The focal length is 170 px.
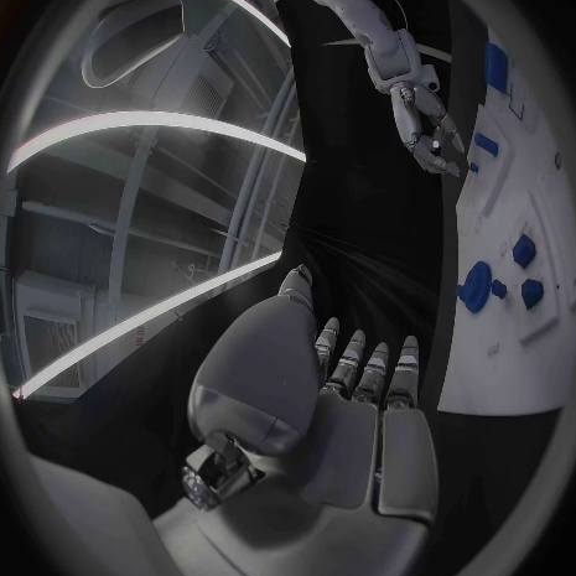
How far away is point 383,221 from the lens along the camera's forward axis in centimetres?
109.9

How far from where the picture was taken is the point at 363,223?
1.206 metres

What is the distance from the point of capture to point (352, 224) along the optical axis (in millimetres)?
1266

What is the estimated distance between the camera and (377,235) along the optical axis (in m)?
1.137

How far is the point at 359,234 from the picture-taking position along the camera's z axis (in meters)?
1.228

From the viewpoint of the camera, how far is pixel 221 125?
3.584 ft

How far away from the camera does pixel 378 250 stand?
3.721 feet

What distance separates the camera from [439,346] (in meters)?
0.219
